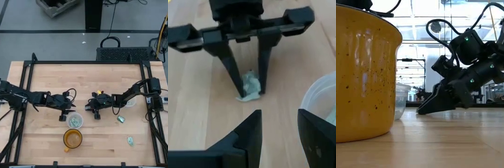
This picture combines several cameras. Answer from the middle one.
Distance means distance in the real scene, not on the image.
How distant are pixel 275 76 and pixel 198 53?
0.457ft

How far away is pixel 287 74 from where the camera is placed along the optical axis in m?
0.223

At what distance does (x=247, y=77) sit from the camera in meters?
0.217

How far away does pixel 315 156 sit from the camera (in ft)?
0.250

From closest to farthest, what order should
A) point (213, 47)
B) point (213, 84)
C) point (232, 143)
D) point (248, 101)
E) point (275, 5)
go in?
point (232, 143) → point (213, 47) → point (248, 101) → point (213, 84) → point (275, 5)

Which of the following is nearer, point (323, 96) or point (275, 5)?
point (323, 96)

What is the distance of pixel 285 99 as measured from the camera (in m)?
0.203

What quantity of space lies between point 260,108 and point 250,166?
0.140 metres

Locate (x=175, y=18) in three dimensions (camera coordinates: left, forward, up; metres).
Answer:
(0.157, 0.343, 0.136)

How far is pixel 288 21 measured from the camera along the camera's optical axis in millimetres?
188

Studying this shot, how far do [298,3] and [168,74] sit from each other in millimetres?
267

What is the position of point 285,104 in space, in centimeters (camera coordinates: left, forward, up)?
(-4.2, 20.0, -2.6)

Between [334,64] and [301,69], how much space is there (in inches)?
1.86

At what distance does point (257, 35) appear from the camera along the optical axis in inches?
7.58

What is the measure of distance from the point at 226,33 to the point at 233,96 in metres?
0.082

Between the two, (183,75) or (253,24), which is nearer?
(253,24)

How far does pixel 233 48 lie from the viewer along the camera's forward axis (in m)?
0.269

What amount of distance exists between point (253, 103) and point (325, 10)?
0.719 ft

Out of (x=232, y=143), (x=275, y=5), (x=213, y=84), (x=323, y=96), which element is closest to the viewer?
(x=232, y=143)

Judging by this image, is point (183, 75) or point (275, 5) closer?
point (183, 75)

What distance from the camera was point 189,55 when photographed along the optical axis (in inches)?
10.91

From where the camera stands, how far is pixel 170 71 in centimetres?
26.6

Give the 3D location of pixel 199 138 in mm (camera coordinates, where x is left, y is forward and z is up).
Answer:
(64, 197, -66)
